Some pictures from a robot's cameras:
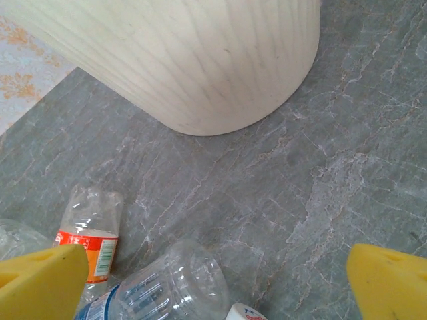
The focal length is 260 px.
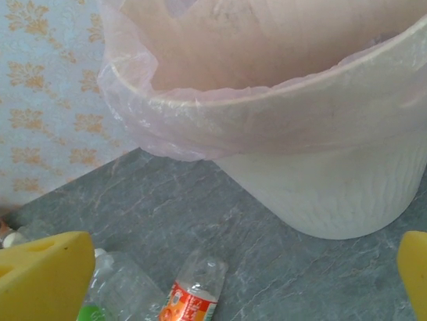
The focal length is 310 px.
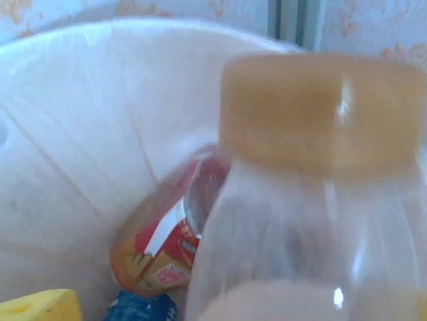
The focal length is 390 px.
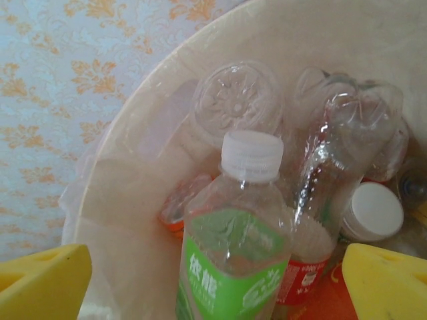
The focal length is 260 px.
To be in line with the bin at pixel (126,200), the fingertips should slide 3.0 inches to the left.
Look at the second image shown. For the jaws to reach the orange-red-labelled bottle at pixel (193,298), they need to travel 2.3 inches to the left, 9.8 inches down and 6.2 inches forward.
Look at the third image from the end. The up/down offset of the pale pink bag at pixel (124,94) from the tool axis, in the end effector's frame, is 0.5 inches up.
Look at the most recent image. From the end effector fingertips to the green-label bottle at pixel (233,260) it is 1.8 inches.
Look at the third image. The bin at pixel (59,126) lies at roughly 8.8 inches from the camera.
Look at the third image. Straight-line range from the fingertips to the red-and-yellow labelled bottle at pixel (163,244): 6.5 inches.
